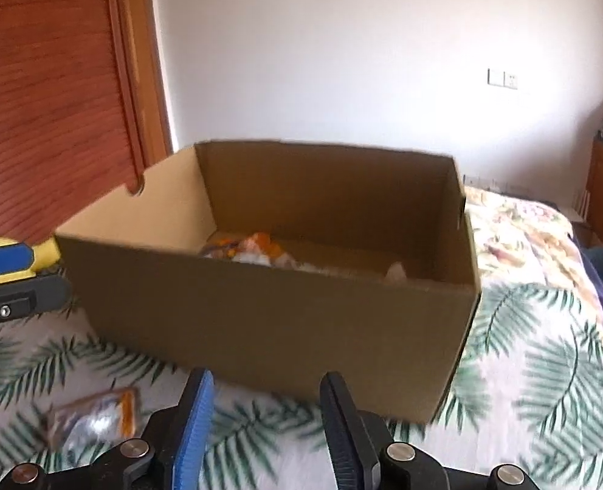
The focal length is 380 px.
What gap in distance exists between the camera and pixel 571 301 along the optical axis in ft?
1.08

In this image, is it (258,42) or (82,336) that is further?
(258,42)

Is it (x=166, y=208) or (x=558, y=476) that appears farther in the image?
(x=166, y=208)

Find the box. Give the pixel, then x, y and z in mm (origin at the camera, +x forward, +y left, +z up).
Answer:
(275, 323), at (216, 15, -46)

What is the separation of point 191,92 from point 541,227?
1968mm

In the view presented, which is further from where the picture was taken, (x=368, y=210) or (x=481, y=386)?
(x=368, y=210)

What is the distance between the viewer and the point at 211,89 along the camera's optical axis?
2.04 m

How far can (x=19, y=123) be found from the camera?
28.69 inches

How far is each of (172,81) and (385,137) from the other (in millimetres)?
1304

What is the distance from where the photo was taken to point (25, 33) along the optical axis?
0.67 m

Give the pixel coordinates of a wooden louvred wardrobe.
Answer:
(1,62)

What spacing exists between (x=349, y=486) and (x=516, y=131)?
2074 mm

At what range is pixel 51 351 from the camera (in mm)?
295

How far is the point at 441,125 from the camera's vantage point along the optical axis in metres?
1.81

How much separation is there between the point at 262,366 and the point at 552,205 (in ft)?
6.89

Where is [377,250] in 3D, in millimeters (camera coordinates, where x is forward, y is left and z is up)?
(425, -88, -6)

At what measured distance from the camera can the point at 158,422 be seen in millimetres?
83

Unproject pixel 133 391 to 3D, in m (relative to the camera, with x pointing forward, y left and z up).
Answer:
(0.258, 0.132, -0.115)

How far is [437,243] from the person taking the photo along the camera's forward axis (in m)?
0.37
